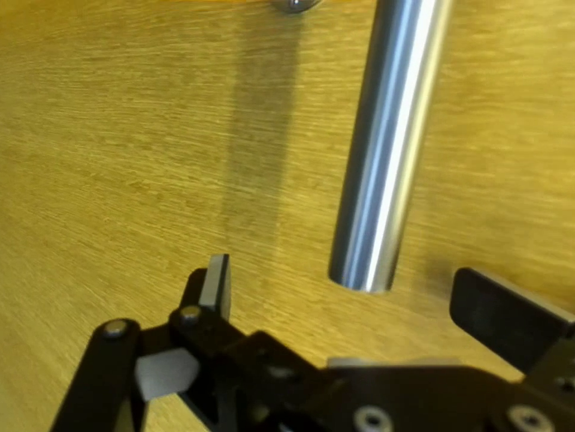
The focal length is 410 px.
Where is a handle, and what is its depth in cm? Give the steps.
Position in the image: (392, 143)
Opposite edges: (353, 135), (418, 148)
Size in the image = sqrt((418 - 353)^2 + (148 - 135)^2) = 66 px
Real size: about 1.7 cm
Distance = focal length * real size / size in the image = 410 * 1.7 / 66 = 10.6 cm
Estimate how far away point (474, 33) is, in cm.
14.0
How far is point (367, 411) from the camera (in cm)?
7.0
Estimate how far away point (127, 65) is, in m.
0.291
